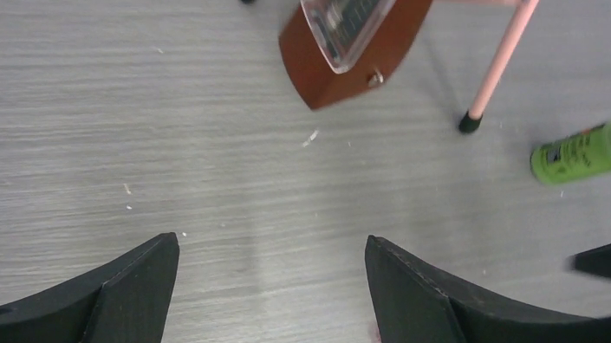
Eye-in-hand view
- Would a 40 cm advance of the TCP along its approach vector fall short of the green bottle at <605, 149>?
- nope
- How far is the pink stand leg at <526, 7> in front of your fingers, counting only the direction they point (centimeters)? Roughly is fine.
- Still 24 cm.
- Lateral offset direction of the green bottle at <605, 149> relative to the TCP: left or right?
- Looks like right.
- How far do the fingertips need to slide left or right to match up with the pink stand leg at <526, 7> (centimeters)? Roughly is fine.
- For the pink stand leg at <526, 7>: 21 cm right.
